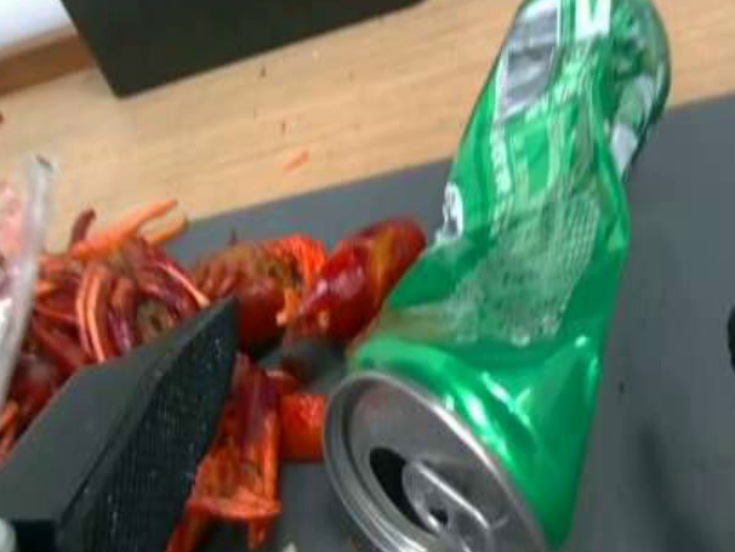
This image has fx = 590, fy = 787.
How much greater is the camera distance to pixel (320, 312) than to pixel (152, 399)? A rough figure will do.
9 cm.

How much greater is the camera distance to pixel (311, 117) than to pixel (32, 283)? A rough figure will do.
12 cm.

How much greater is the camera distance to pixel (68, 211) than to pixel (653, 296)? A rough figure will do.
17 cm.

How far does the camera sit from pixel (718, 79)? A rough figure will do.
22 cm.

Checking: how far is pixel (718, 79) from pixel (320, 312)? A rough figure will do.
17 cm.

